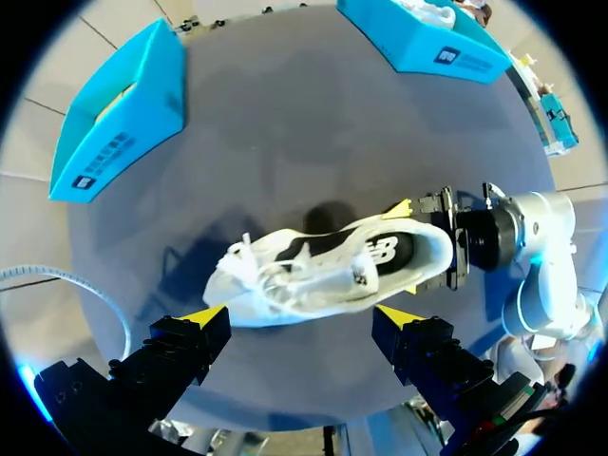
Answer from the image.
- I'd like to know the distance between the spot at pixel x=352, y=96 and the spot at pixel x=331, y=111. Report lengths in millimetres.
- ~52 millimetres
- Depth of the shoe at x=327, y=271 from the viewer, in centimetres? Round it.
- ~18 centimetres
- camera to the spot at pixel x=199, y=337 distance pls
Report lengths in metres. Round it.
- ~0.07 metres
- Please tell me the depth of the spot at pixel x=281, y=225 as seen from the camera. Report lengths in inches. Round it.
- ~11 inches
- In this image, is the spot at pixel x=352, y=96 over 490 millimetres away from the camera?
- no
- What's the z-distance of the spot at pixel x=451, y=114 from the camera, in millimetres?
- ~258 millimetres
